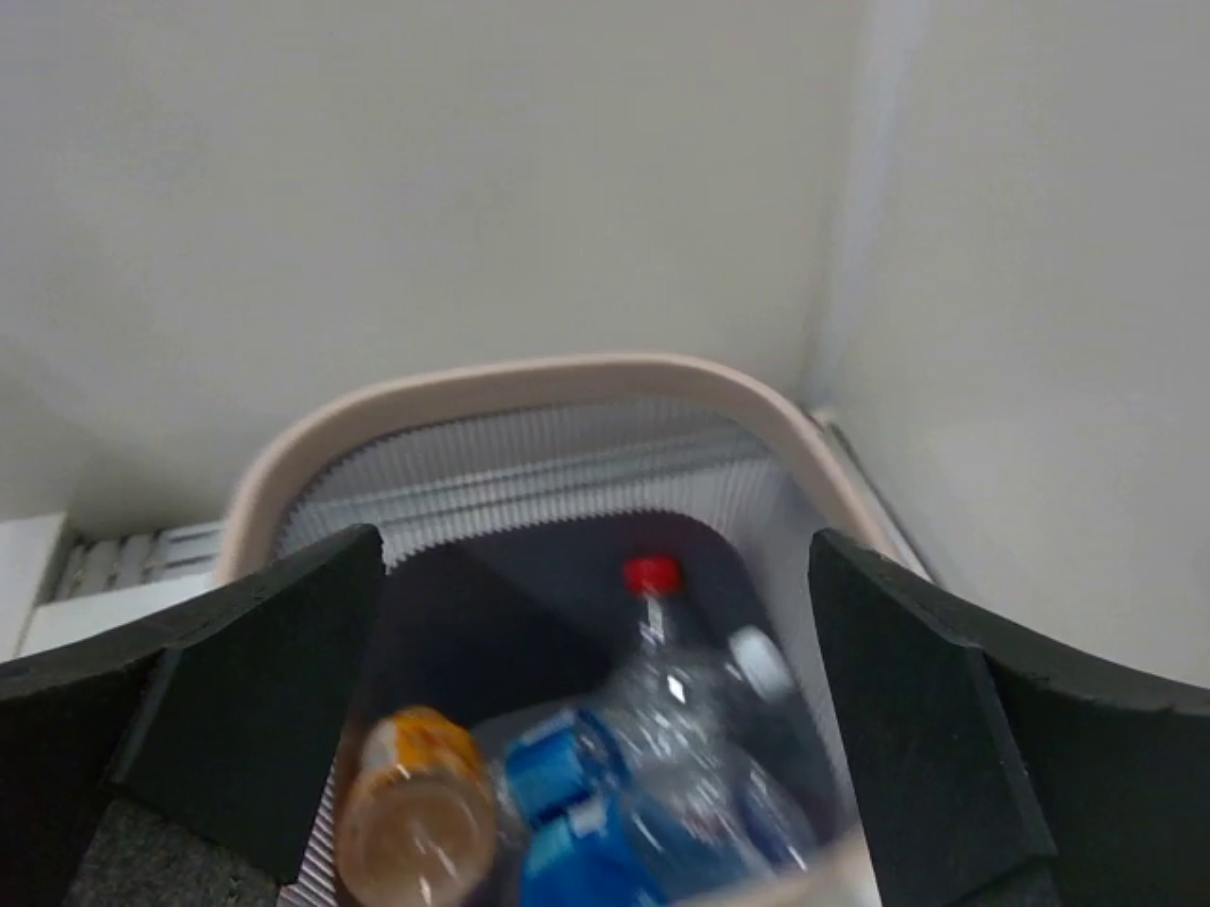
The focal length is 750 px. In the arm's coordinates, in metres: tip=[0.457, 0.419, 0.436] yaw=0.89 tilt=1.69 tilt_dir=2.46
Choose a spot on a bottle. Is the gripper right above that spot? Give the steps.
Bottle: at (418, 821)
Where the gripper would land: (597, 854)
Error right in the image ≈ -0.063 m
Error up in the image ≈ 0.005 m
Image right, in the arm's axes = (cos(yaw), sin(yaw)) = (cos(0.89), sin(0.89)) = (0.629, 0.777)
Image up, in the arm's axes = (-sin(yaw), cos(yaw)) = (-0.777, 0.629)
Move = error right · image right + error up · image up = -0.063 · (0.629, 0.777) + 0.005 · (-0.777, 0.629) = (-0.044, -0.046) m
New position = tip + move = (0.457, 0.419) + (-0.044, -0.046) = (0.413, 0.373) m
Distance to move = √((-0.044)² + (-0.046)²) = 0.064 m
Lined up (within 0.02 m)? 0.064 ≥ 0.02, so no
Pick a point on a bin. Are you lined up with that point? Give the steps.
Bin: at (460, 454)
Where the gripper would land: (597, 854)
Error right in the image ≈ -0.073 m
Error up in the image ≈ 0.175 m
Image right, in the arm's axes = (cos(yaw), sin(yaw)) = (cos(0.89), sin(0.89)) = (0.629, 0.777)
Image up, in the arm's axes = (-sin(yaw), cos(yaw)) = (-0.777, 0.629)
Move = error right · image right + error up · image up = -0.073 · (0.629, 0.777) + 0.175 · (-0.777, 0.629) = (-0.182, 0.053) m
New position = tip + move = (0.457, 0.419) + (-0.182, 0.053) = (0.275, 0.472) m
Distance to move = √((-0.182)² + 0.053²) = 0.190 m
Lined up (within 0.02 m)? 0.190 ≥ 0.02, so no
